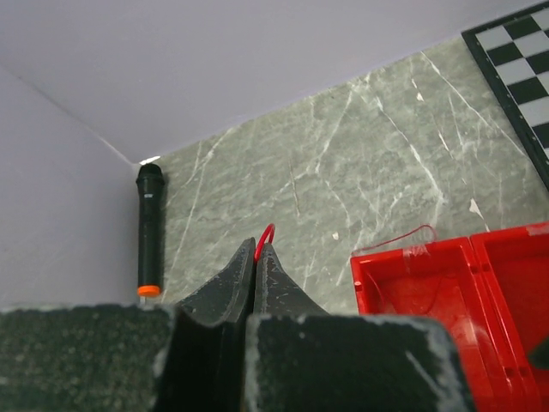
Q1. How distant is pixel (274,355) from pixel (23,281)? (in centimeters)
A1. about 50.1 centimetres

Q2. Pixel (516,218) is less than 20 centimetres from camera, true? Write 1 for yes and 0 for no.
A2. 0

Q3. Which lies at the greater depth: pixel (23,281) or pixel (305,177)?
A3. pixel (305,177)

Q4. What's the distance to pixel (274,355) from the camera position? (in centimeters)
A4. about 3.1 centimetres

